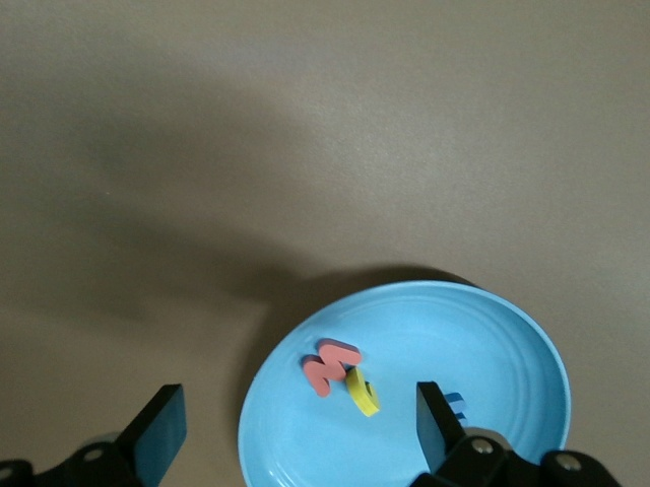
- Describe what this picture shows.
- A light blue plate holding a few small colourful foam-like pieces, including a pinkish-red one and a yellow one, rests on a plain beige-grey surface. Two dark gripper fingers reach in from the bottom of the view, and one of them partly covers a blue piece on the plate.
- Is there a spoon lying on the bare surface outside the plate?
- No, there is no spoon on the bare surface.
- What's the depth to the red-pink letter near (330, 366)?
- roughly 225 millimetres
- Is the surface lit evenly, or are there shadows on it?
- The lighting is uneven, with soft dark shadows falling across the left side of the surface.
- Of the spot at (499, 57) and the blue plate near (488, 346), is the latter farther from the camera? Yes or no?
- yes
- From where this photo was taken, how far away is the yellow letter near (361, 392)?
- roughly 217 millimetres
